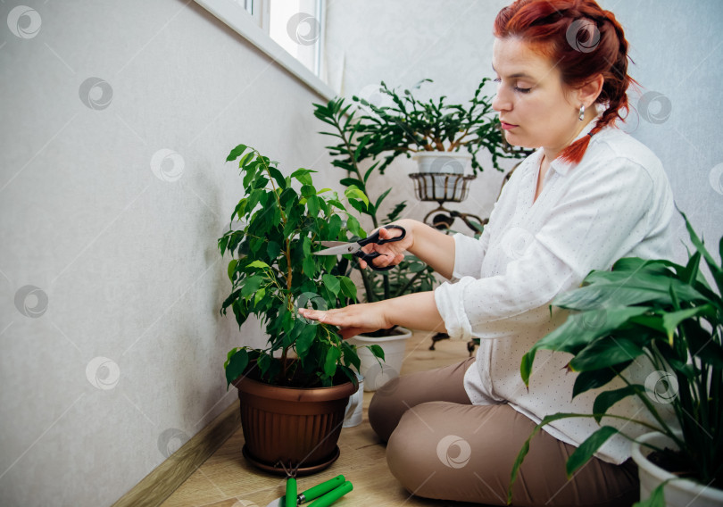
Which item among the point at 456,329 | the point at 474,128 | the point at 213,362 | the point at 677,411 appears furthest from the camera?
the point at 474,128

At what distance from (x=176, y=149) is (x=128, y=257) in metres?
0.26

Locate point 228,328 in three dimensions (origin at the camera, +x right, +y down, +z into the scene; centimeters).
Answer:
(-35, 20, 139)

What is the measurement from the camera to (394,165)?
9.61 ft

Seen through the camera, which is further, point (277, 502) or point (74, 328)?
point (277, 502)

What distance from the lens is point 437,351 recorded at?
2.41m

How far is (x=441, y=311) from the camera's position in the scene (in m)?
0.99

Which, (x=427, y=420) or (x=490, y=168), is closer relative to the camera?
(x=427, y=420)

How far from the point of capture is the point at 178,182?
1.08 metres

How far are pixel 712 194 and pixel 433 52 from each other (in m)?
1.75

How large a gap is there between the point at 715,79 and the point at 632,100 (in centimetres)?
58

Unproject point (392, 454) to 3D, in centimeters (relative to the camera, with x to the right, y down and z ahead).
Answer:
(7, 42, 112)

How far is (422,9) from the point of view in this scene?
2766 millimetres

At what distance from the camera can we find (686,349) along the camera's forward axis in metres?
0.81

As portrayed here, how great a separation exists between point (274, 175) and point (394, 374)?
955 millimetres

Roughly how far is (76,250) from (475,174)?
193 cm

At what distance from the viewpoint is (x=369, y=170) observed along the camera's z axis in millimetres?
1737

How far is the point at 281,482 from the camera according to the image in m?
1.15

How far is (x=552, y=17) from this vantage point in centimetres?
99

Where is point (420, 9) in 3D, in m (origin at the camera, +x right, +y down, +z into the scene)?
(0.31, -1.27, 2.76)

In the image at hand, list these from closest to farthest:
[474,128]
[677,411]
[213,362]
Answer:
[677,411], [213,362], [474,128]

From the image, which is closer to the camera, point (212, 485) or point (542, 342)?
point (542, 342)

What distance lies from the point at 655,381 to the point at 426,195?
150 cm
